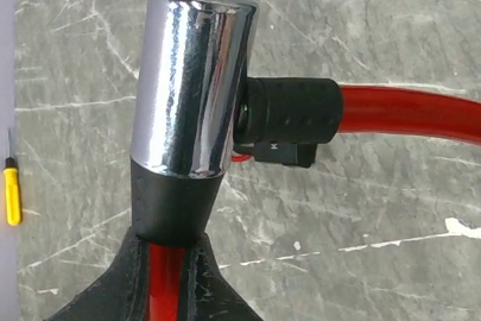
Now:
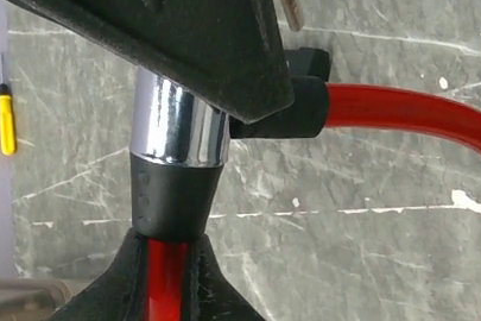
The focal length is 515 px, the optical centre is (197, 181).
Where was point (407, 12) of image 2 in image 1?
[386, 60]
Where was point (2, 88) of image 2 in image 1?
[9, 162]
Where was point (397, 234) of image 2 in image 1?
[397, 267]
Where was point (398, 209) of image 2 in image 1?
[396, 242]
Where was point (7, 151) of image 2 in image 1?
[13, 222]
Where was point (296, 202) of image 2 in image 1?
[297, 245]
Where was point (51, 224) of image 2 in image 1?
[56, 290]
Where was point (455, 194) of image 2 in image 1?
[449, 222]
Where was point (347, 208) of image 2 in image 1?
[347, 246]
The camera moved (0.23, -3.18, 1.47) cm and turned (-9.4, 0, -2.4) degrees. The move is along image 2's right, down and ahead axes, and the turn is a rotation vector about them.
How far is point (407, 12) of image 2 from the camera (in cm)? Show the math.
Match in image 1: (386, 60)
Lens distortion: small
With the camera's turn undone = (386, 60) rotated by (9.4, 0, 2.4) degrees = (403, -25)
Shift in y = -25 - 12 = -37 px
Pixels from centre = -25 - 181 = -206 px
Depth = (focal length · move down - pixels from centre · move ahead) / shift = (515 · (-3.18) - (-206) · 1.47) / (-37) = (-1637.7 - (-302.82)) / (-37) = -1334.88 / (-37) = 36.1 cm
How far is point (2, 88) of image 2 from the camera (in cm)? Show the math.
Match in image 1: (9, 162)
Lens distortion: small
With the camera's turn undone = (9, 162) rotated by (9.4, 0, 2.4) degrees = (8, 68)
Shift in y = 68 - 88 = -20 px
Pixels from centre = 68 - 181 = -113 px
Depth = (focal length · move down - pixels from centre · move ahead) / shift = (515 · (-3.18) - (-113) · 1.47) / (-20) = (-1637.7 - (-166.11)) / (-20) = -1471.59 / (-20) = 73.6 cm
